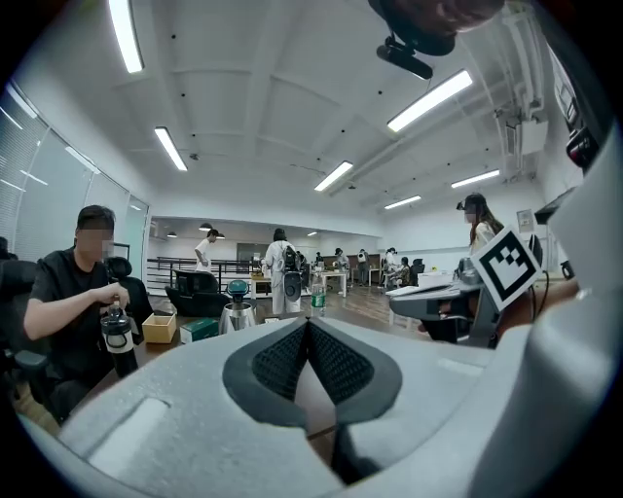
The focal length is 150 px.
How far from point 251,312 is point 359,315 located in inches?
29.55

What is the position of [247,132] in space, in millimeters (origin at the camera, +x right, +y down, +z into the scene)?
(-1275, -2404, 2481)

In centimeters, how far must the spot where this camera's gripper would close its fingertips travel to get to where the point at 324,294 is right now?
78.8

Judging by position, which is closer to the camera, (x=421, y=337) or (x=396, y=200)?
(x=421, y=337)

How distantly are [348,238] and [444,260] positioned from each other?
11.775 ft

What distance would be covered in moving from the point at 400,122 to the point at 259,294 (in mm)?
4782

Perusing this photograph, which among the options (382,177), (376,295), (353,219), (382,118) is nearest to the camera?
(382,118)

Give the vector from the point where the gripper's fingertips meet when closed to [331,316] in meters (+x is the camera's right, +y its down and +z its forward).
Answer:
(0.144, 0.415, 0.824)

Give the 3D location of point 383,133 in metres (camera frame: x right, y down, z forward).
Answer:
(1.532, -2.359, 2.401)

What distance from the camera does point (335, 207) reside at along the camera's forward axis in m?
4.964

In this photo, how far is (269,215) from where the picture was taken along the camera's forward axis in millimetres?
4049

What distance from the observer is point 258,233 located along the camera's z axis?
5.550 m

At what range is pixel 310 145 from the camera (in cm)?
294.3

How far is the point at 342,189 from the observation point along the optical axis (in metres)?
4.311

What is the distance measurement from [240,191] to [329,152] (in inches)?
101.64

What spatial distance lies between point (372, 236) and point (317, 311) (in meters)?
5.845

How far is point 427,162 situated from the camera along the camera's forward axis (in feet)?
9.235

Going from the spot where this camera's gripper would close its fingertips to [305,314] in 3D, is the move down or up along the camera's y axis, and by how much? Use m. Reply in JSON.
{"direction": "down", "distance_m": 0.410}

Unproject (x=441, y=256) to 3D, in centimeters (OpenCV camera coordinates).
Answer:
(440.2, 29.3, 391.3)

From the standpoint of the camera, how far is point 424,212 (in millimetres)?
4380

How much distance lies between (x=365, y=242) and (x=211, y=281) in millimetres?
5978

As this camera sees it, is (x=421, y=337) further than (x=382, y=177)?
No

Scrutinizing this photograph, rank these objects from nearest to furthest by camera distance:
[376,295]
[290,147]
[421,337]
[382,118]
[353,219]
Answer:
[421,337] → [382,118] → [290,147] → [376,295] → [353,219]

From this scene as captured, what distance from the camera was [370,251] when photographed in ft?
19.590

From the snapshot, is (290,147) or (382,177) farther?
(382,177)

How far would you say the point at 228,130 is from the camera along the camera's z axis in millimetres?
2342

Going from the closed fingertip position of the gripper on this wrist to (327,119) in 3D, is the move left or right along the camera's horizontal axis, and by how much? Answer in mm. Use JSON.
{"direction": "right", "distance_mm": 344}
